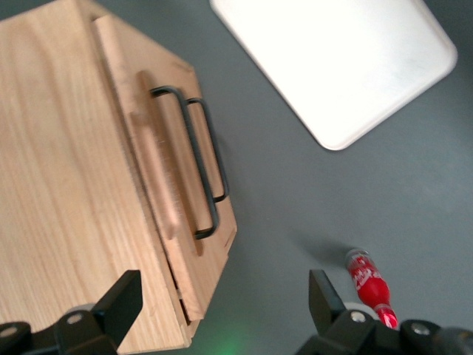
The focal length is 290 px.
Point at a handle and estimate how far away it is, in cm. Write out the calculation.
Location: (163, 90)
Edge pixels: (174, 86), (217, 225)
Size in the image = √((217 − 174)² + (225 − 86)²) = 145 px
Real size ≈ 16.8 cm
Depth = focal length × real size ÷ size in the image = 290 × 16.8 ÷ 145 = 33.6 cm
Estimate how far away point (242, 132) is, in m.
0.570
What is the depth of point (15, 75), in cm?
27.3
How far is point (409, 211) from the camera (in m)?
0.548
